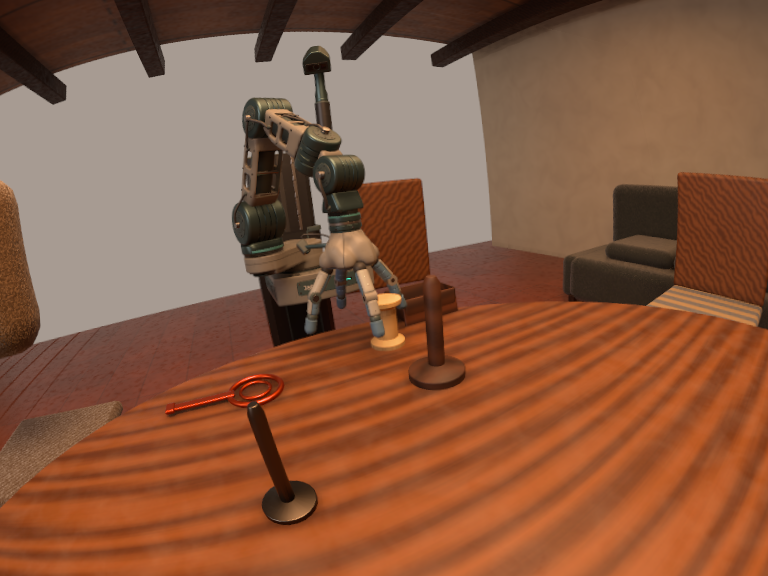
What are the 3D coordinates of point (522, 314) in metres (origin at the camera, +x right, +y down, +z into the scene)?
(0.301, 0.058, 0.726)

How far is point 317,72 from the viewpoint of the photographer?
985 millimetres

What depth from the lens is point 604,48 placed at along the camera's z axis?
2.733 meters

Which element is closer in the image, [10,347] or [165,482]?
[165,482]

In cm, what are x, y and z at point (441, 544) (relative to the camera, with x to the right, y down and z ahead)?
(5.0, 22.3, 24.8)

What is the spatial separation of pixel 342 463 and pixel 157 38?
170.10 inches

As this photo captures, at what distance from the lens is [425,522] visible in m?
0.275

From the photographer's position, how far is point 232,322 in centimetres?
318.7

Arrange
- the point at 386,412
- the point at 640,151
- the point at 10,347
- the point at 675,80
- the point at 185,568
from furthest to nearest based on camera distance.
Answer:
the point at 640,151
the point at 675,80
the point at 10,347
the point at 386,412
the point at 185,568

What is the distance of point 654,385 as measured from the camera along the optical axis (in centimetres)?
39.4

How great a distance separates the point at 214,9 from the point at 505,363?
400.1 cm

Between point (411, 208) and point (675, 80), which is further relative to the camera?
point (675, 80)

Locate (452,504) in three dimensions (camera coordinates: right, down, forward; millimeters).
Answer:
(66, 208, 292)

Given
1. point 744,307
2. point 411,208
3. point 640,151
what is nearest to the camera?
point 744,307

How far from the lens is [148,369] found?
2.279m

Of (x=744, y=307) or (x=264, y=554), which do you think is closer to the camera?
(x=264, y=554)

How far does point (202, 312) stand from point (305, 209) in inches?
120.60

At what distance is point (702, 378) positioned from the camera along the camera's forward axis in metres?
0.370

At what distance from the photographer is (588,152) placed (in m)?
3.437

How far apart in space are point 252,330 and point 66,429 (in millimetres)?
2225

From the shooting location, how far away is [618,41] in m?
2.545

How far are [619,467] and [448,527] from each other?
19.4 cm

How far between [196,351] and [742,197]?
3571mm
